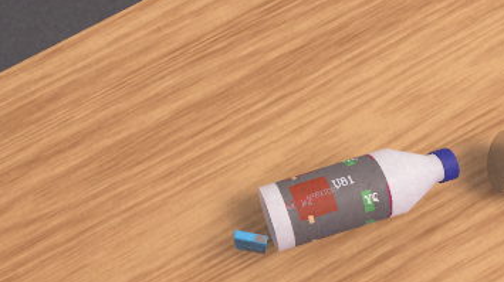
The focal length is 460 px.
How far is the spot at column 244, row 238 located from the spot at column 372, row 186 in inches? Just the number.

4.6

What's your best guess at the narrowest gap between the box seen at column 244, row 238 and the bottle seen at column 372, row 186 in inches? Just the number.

0.3

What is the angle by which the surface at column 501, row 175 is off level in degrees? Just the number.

90

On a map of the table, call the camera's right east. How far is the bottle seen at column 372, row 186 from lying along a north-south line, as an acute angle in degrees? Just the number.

74

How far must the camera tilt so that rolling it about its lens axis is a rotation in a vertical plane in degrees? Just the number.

68

